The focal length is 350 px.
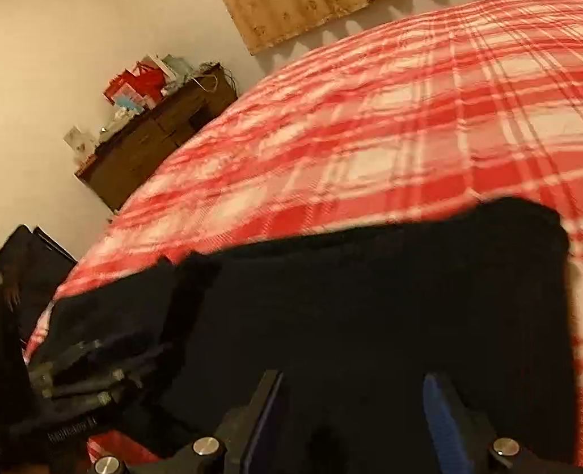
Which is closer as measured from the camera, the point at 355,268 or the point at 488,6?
the point at 355,268

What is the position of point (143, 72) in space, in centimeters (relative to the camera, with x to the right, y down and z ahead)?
(-113.4, -123.3, 221.1)

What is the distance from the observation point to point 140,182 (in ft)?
6.14

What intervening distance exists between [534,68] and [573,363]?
355mm

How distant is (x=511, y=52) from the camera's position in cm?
35.1

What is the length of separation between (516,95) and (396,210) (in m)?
0.19

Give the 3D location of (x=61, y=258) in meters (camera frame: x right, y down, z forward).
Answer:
(-1.341, 0.063, 1.689)

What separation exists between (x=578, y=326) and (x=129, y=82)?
264.3 cm

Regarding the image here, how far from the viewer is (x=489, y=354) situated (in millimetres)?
113

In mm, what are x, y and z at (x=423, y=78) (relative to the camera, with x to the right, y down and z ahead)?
(163, -217, 405)

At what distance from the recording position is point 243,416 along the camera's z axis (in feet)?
0.29

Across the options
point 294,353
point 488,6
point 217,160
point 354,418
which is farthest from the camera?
point 488,6

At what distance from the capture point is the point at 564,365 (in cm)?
9.2

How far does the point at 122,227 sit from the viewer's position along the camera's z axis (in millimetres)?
593

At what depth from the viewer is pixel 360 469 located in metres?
0.11

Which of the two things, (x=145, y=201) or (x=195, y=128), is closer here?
(x=145, y=201)

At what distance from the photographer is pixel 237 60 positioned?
2.38 metres

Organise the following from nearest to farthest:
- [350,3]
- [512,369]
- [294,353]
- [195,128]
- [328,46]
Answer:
1. [512,369]
2. [294,353]
3. [328,46]
4. [350,3]
5. [195,128]

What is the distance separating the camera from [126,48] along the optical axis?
2.33 metres

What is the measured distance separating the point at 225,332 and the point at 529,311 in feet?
0.54

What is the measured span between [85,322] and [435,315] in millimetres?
395

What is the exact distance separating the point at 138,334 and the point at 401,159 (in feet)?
0.85

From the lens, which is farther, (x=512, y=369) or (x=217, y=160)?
(x=217, y=160)
